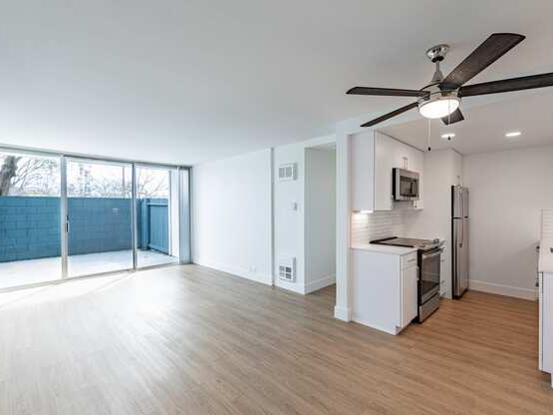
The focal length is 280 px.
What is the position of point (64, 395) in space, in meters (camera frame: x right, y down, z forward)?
(-1.65, 1.47, 2.22)

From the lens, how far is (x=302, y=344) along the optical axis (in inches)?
115

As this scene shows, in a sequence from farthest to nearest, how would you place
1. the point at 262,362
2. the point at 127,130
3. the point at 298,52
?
1. the point at 127,130
2. the point at 262,362
3. the point at 298,52

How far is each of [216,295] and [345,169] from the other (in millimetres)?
2865

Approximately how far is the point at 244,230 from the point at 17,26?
4.36m

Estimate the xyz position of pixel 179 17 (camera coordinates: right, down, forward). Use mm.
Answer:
(-558, -1103, 1629)

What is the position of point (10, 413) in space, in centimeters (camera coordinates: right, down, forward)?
(-189, 147, 204)

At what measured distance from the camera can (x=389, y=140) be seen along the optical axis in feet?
11.7

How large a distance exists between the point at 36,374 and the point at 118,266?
160 inches

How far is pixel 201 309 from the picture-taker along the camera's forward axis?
13.0 ft

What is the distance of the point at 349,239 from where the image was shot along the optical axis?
3529 millimetres

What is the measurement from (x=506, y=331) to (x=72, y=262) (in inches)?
289

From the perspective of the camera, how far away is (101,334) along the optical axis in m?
3.24

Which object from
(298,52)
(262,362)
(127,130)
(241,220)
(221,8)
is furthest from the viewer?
(241,220)

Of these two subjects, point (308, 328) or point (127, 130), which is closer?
point (308, 328)

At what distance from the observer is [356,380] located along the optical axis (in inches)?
90.4

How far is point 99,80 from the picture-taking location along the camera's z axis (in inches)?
95.6

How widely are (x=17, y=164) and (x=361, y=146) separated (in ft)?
19.6

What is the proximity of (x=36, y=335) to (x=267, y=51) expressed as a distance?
3.91 meters

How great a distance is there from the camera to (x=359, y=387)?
221 centimetres

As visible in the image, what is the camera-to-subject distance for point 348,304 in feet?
11.5

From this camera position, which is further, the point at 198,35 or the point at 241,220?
the point at 241,220

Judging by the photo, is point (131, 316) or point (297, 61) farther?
point (131, 316)
